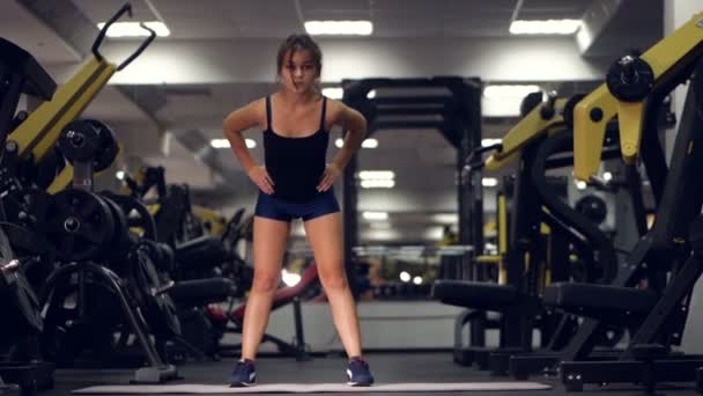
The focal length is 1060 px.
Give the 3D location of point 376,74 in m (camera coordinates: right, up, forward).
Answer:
(0.23, 1.12, 9.66)

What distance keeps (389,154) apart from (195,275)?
21.0ft

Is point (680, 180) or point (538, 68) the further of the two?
point (538, 68)

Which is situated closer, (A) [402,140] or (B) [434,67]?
(B) [434,67]

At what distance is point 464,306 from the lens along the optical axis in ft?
17.4

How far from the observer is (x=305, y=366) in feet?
21.2

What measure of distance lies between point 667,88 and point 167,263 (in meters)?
3.02

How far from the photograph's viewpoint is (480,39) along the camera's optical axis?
966cm

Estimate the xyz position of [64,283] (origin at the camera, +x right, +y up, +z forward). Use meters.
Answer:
(-1.27, -0.37, 4.69)

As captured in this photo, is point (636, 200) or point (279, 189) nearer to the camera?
point (279, 189)

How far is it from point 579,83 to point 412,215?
11051mm

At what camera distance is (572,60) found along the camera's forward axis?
9602mm

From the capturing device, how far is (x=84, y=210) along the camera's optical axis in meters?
4.62

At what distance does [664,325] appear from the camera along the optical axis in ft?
12.7

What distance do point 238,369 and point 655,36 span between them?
638cm

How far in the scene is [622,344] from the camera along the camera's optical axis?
8.77 m

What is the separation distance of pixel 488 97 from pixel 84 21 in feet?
12.7

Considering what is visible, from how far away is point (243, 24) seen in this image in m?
9.16

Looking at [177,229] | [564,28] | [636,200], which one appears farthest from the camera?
[564,28]

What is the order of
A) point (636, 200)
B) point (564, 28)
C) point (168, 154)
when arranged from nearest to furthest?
point (636, 200) < point (564, 28) < point (168, 154)

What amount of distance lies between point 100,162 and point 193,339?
2609 mm

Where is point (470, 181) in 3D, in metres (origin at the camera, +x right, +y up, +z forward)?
(0.91, 0.13, 8.17)

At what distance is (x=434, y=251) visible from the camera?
27.2ft
